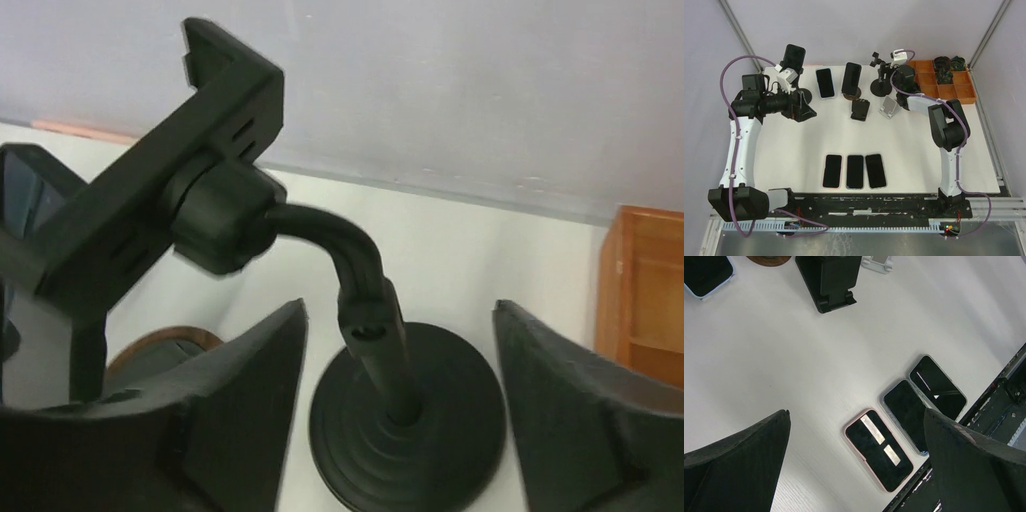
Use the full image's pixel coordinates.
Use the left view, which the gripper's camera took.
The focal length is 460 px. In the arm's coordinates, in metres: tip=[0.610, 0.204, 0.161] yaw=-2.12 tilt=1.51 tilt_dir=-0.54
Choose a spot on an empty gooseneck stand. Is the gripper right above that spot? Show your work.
Empty gooseneck stand: pixel (352, 248)
Spot straight below the gripper: (412, 397)
Gap right in the picture: about -0.009 m
Gap up in the picture: about -0.004 m
Picture right, in the arm's axes = (cos(yaw), sin(yaw)) = (cos(-2.12), sin(-2.12)) = (-0.522, -0.853)
Picture up, in the arm's axes = (-sin(yaw), cos(yaw)) = (0.853, -0.522)
Move = gap right * picture right + gap up * picture up = -0.009 * (-0.522, -0.853) + (-0.004) * (0.853, -0.522) = (0.001, 0.010) m
New position = tip + move = (0.610, 0.204) + (0.001, 0.010) = (0.611, 0.214) m
Distance to move = sqrt(0.001^2 + 0.010^2) = 0.010 m
Lined up (within 0.02 m)? 0.010 < 0.02, so yes
